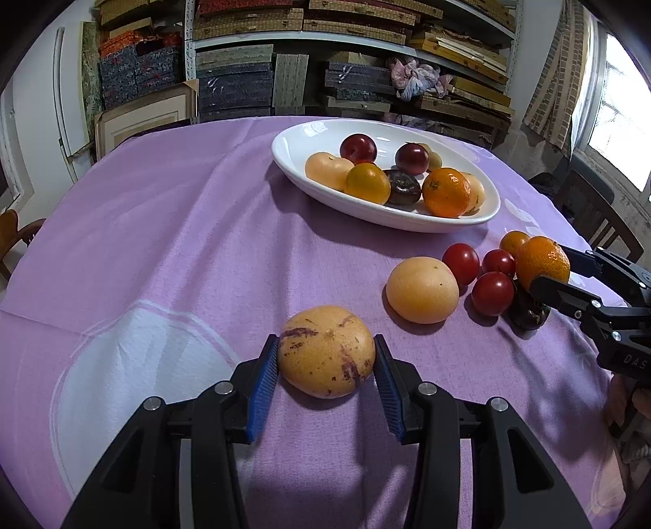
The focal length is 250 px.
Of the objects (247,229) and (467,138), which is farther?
(467,138)

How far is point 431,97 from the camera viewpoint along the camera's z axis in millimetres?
1014

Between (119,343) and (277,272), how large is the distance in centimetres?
11.5

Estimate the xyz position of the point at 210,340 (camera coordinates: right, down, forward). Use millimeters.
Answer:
(-64, 35, 125)

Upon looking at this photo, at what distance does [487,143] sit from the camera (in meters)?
1.233

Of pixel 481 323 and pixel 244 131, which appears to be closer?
pixel 481 323

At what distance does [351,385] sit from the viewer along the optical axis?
98mm

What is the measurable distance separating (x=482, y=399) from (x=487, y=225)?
0.655 ft

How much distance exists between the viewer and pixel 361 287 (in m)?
0.163

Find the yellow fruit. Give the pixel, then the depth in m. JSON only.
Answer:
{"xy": [327, 352], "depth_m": 0.096}

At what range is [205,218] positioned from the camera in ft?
0.625

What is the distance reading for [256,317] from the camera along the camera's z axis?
14.0 centimetres

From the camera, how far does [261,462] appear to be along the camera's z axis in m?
0.089

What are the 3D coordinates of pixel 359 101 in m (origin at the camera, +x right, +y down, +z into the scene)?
(0.171, -0.940, 1.088)

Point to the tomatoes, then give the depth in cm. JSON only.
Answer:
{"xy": [491, 292], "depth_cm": 14.0}

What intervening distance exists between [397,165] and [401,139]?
3.92 inches

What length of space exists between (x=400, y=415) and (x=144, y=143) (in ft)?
1.929

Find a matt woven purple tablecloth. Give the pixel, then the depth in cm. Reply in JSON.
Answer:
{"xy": [171, 245], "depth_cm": 15.8}

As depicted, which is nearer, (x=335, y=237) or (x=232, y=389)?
(x=232, y=389)

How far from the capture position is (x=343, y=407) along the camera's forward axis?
11.2 cm
